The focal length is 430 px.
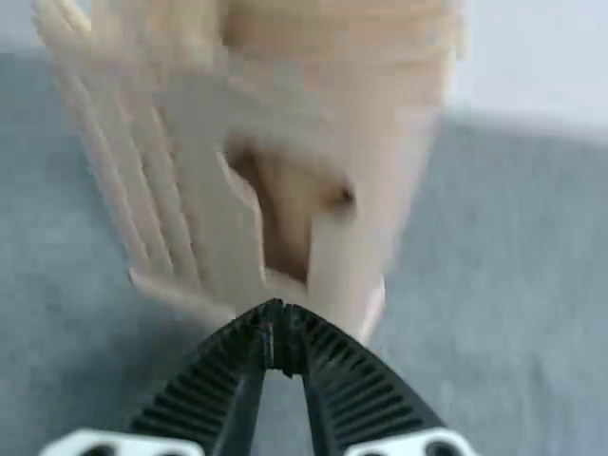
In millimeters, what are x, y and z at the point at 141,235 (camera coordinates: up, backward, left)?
(-3, -207, 84)

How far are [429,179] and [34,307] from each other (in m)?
0.282

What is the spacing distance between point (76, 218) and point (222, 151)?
188 millimetres

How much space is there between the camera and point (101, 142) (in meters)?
0.173

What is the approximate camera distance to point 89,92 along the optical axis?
155 mm

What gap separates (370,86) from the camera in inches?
4.49

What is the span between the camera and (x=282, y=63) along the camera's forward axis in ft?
0.377

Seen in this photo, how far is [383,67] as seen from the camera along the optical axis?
0.112 metres

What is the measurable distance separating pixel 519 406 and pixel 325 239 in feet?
0.457

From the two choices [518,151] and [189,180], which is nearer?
[189,180]

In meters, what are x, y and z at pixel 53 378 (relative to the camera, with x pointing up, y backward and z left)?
(-0.071, -0.203, 0.124)

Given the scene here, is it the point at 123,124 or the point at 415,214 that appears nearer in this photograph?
the point at 123,124

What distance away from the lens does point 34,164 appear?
321 mm

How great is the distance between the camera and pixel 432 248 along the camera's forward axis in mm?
290

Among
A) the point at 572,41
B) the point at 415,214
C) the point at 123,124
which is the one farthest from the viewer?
the point at 572,41

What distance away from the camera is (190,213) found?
178mm

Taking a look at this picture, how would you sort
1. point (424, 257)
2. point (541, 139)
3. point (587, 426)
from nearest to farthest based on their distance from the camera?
point (587, 426), point (424, 257), point (541, 139)

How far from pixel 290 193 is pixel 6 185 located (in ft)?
0.849

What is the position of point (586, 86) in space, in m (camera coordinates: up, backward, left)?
(0.128, -0.388, -0.246)

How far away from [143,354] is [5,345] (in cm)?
6.9

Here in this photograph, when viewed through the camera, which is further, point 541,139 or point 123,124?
point 541,139

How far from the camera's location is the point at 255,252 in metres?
0.177

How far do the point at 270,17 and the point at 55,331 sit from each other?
19.8 cm
